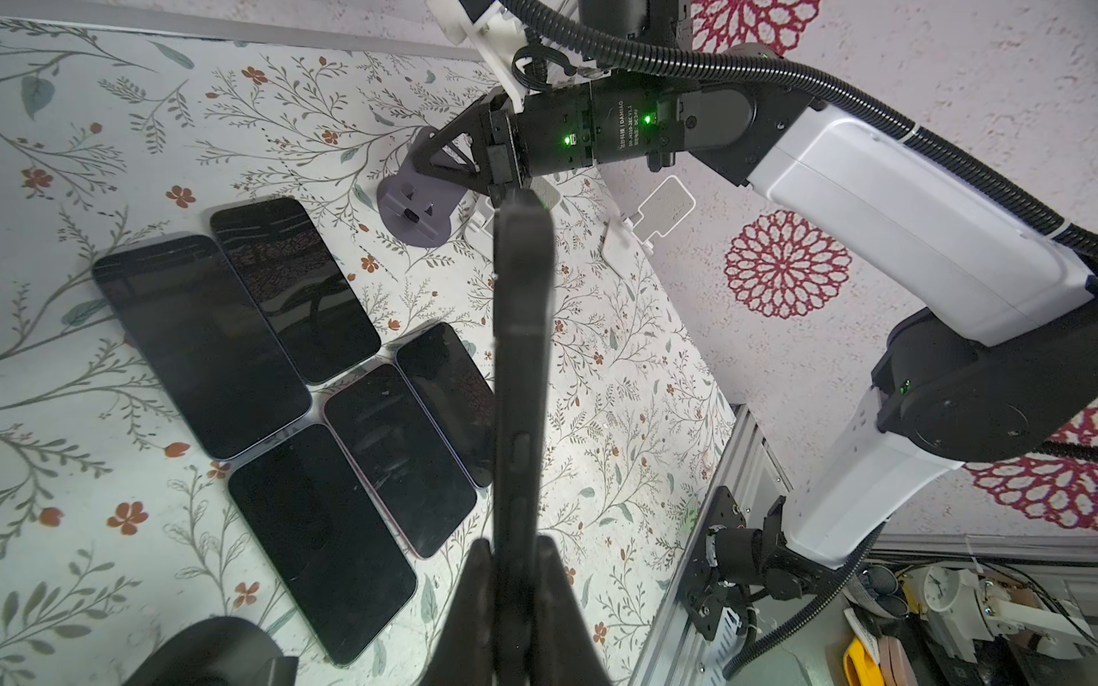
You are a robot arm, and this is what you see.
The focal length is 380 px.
(1) Depth reading at the black phone at 299,494, in millimetres? Leave out the unit.
Solution: 271
(2) The black phone at 299,494 to the dark phone at 185,308, how far, in millimetres? Leave out the unit.
Solution: 145
(3) Estimate the distance between the camera and the dark phone at 185,308. (Unit: millimetres) Leave out the unit.
Solution: 266
(4) Need to know how long the black phone at 299,494 is before moving on. (Unit: millimetres) Leave out the unit.
Solution: 144
